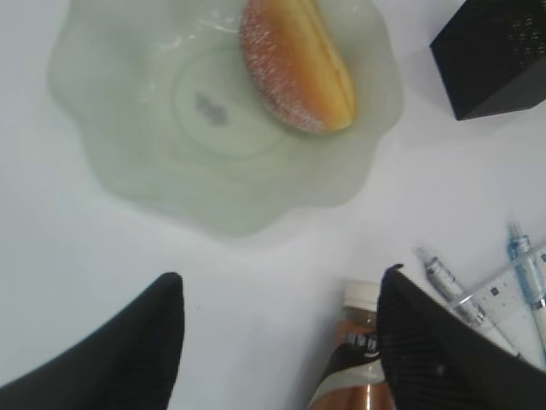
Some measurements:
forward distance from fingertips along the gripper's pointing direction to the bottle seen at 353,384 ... 3 inches
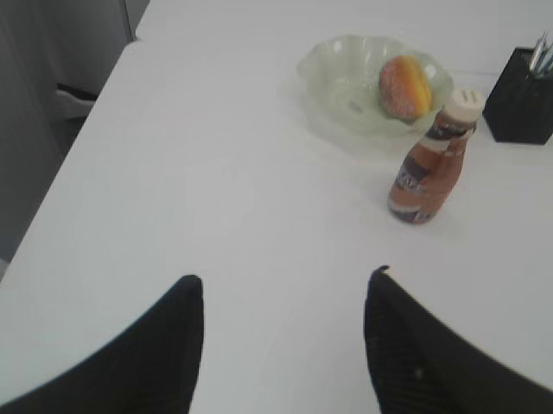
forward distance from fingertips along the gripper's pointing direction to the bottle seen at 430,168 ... 12 inches
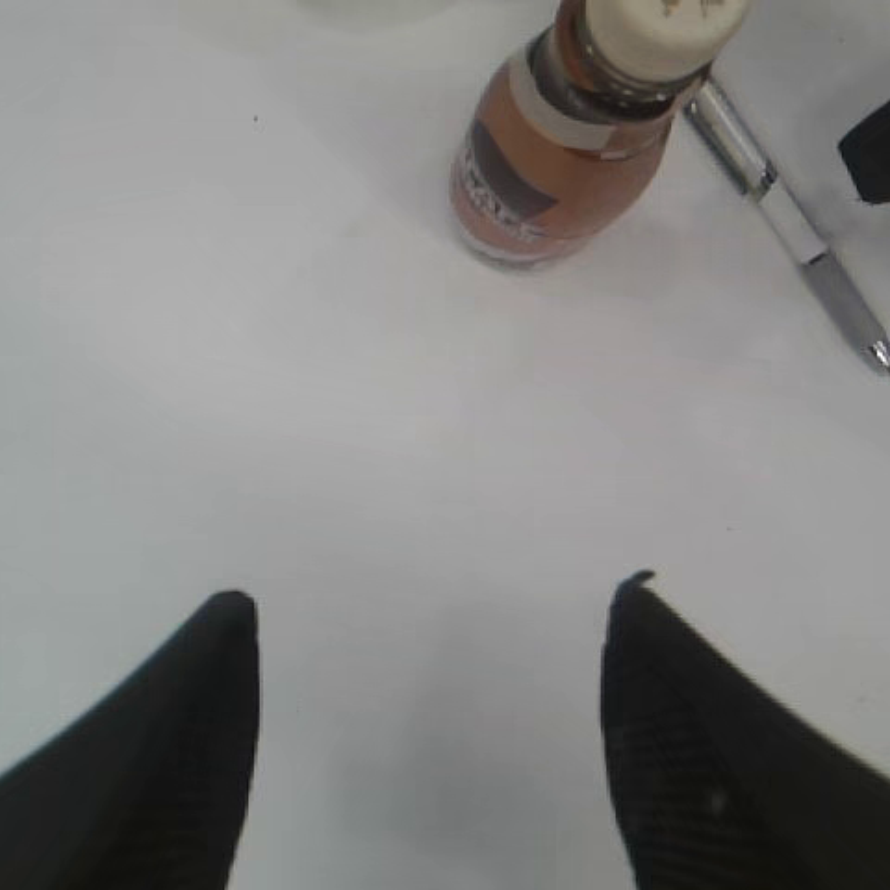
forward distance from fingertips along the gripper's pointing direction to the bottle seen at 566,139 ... 6 inches
